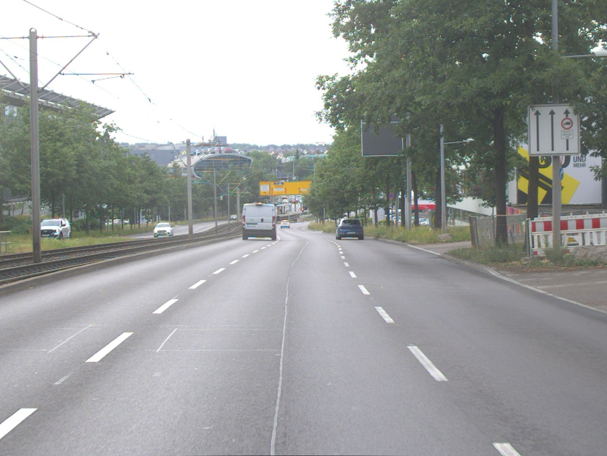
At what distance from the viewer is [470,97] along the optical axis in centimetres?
3235

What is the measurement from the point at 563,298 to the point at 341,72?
41839mm

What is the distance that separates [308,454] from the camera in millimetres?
8081

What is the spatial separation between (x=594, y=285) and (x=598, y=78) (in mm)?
7793

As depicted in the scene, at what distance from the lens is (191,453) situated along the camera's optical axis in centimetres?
797

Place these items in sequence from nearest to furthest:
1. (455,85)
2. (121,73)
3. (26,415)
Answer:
(26,415)
(455,85)
(121,73)

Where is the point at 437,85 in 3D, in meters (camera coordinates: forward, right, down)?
(33.29, 3.44, -3.61)

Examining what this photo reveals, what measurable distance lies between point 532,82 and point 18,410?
1173 inches

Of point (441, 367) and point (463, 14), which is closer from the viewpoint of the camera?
point (441, 367)

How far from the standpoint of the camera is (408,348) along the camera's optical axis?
14.3 metres

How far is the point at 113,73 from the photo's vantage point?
4136cm

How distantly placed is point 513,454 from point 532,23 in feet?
108

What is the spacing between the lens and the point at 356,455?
7995mm

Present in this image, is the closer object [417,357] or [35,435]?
[35,435]

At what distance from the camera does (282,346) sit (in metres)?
14.2

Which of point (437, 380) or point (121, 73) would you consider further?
point (121, 73)

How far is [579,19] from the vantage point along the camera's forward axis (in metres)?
32.8

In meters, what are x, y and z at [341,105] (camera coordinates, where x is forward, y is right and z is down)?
(65.67, 1.93, -6.13)

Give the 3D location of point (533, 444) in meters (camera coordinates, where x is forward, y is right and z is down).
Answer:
(8.52, 1.51, 1.40)

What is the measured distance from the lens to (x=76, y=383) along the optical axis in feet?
36.0

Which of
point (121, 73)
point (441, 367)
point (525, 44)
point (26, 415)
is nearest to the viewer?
point (26, 415)

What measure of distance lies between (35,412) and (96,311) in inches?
360

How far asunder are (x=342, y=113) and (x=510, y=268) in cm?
3478
